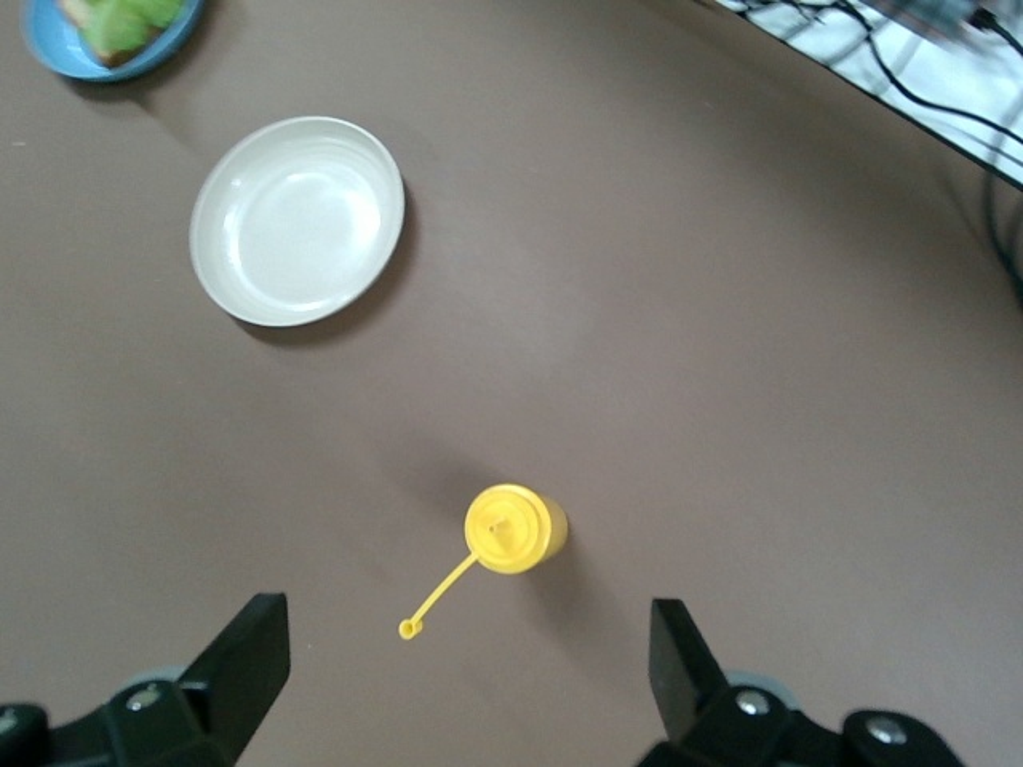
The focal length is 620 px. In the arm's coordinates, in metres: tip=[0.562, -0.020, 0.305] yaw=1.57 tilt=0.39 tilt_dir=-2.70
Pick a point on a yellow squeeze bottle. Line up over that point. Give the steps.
Yellow squeeze bottle: at (517, 528)
Going straight down, the gripper lands at: (570, 561)
Gap right in the image: about -0.015 m
Gap up in the image: about 0.023 m
Image right, in the arm's axes = (cos(yaw), sin(yaw)) = (cos(1.57), sin(1.57)) = (0.001, 1.000)
Image up, in the arm's axes = (-sin(yaw), cos(yaw)) = (-1.000, 0.001)
Move = gap right * image right + gap up * image up = -0.015 * (0.001, 1.000) + 0.023 * (-1.000, 0.001) = (-0.023, -0.015) m
New position = tip + move = (0.562, -0.020) + (-0.023, -0.015) = (0.539, -0.035) m
Length of the move = sqrt((-0.023)^2 + (-0.015)^2) = 0.027 m
Lined up already (within 0.02 m)? 0.027 >= 0.02, so no
